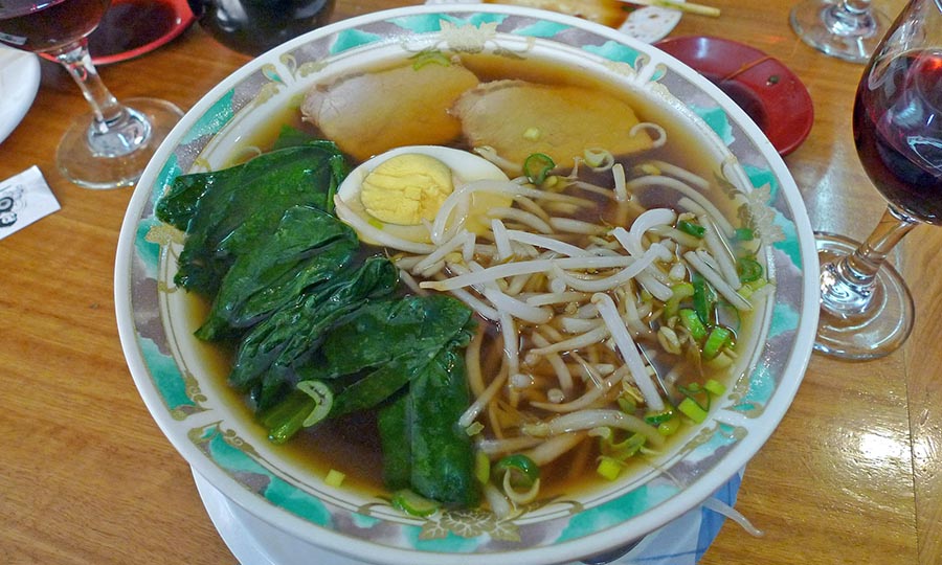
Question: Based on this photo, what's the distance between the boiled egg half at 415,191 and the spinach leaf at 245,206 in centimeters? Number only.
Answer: 5.2

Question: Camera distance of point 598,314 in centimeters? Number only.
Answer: 22.7

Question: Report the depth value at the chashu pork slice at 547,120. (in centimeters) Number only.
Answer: 28.3

